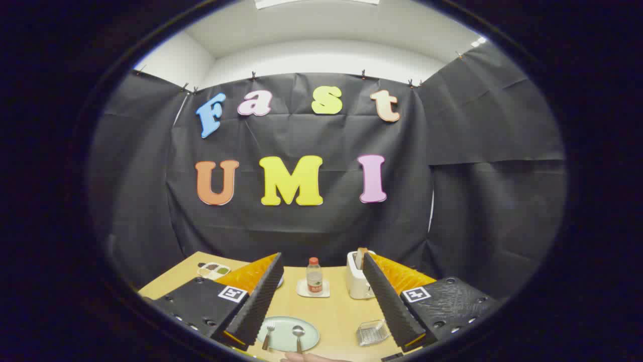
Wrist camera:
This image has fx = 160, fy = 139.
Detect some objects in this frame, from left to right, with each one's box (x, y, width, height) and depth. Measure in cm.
1. colorful letter: [195, 160, 44, 46], 82.1 cm
2. colorful letter: [196, 93, 30, 46], 80.8 cm
3. colorful letter: [238, 90, 34, 26], 85.8 cm
4. colorful letter: [259, 155, 64, 51], 88.5 cm
5. white tray: [296, 279, 34, 19], 53.8 cm
6. plastic bottle: [306, 257, 17, 38], 48.0 cm
7. colorful letter: [311, 86, 32, 28], 89.5 cm
8. white toaster: [346, 251, 29, 48], 43.8 cm
9. colorful letter: [358, 155, 29, 48], 89.0 cm
10. colorful letter: [370, 89, 30, 33], 91.3 cm

